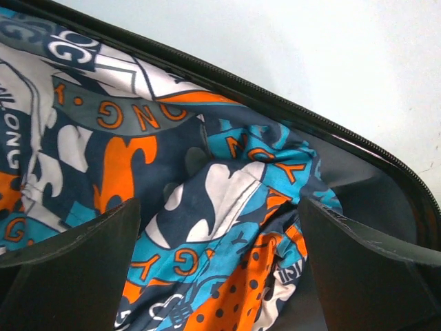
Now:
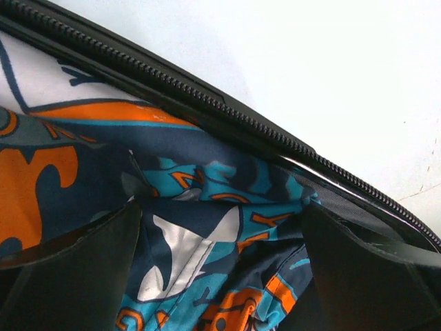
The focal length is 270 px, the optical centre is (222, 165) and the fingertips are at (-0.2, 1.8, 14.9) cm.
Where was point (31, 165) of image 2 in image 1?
[128, 148]
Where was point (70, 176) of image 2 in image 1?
[151, 156]
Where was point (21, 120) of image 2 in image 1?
[124, 117]
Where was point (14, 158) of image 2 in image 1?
[119, 143]
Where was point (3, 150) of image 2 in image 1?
[112, 138]
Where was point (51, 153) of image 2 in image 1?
[140, 141]
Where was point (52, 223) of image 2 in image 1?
[139, 186]
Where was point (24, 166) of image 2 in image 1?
[124, 149]
